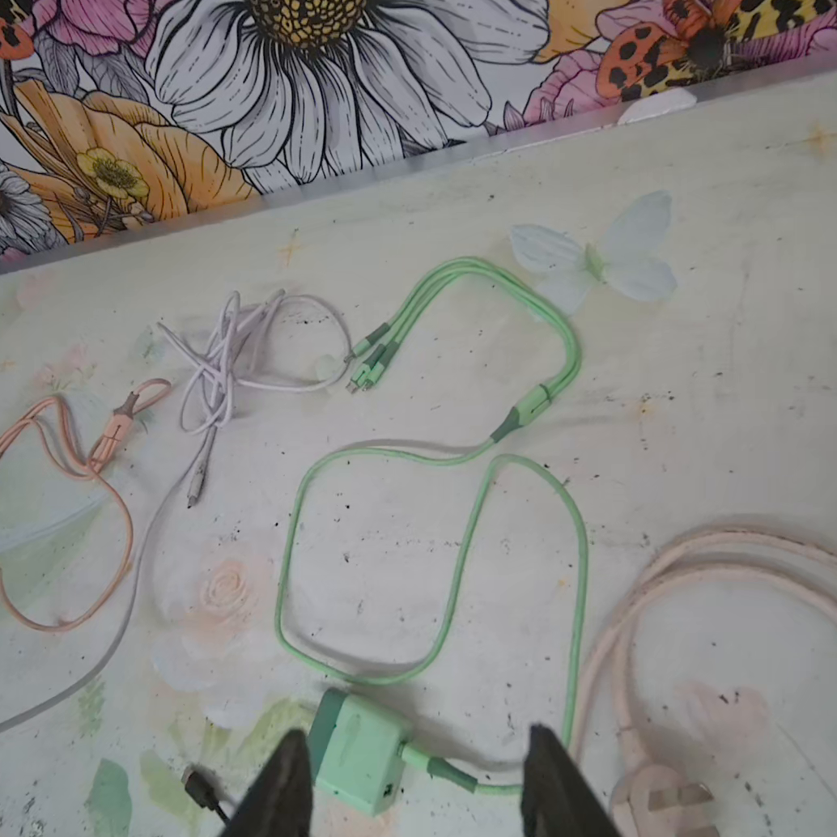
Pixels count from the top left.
Which way sideways should the plug @ (660, 808) move so that it sits halfway across the photo horizontally?
Left
Is the width of the green charger cube @ (358, 737) too great for fingers that open to 10 cm? Yes or no?
No
Look at the plug @ (660, 808): is the green charger cube @ (358, 737) to its left or its right in the photo?
Left
